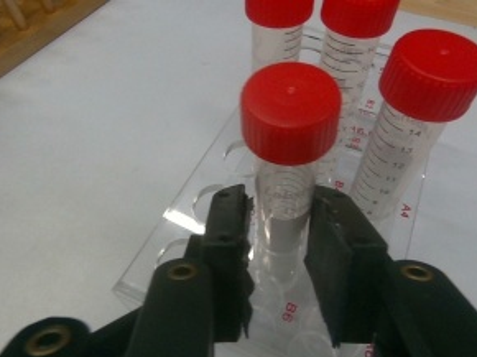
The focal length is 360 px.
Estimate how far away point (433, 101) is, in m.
0.076
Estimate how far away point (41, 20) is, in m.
0.295
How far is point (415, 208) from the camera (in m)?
0.204
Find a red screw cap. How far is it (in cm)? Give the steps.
Pixel: (357, 18)
Endpoints: (321, 18), (392, 18)
Span in pixels = 392 - 321 = 71 px
Real span ≈ 1.9 cm
Depth = focal length · real span / span in pixels = 360 · 1.9 / 71 = 9.6 cm
